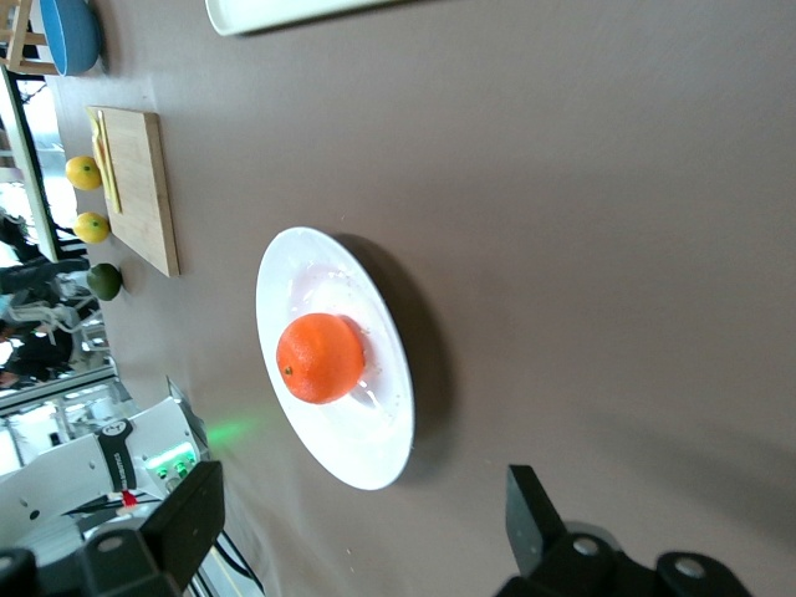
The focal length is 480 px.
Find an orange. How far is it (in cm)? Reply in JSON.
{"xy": [319, 348], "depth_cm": 37.2}
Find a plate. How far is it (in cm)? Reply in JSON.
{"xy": [361, 434], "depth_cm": 41.9}
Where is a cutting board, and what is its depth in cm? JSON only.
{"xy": [142, 226], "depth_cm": 77.9}
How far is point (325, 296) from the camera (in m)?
0.421
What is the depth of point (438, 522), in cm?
39.4
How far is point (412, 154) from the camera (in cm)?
31.8
